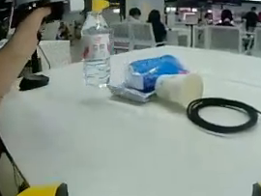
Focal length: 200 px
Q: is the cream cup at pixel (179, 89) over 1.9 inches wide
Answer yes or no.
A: yes
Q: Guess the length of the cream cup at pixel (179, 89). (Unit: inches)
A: 3.8
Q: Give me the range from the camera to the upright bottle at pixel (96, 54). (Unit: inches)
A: 15.6
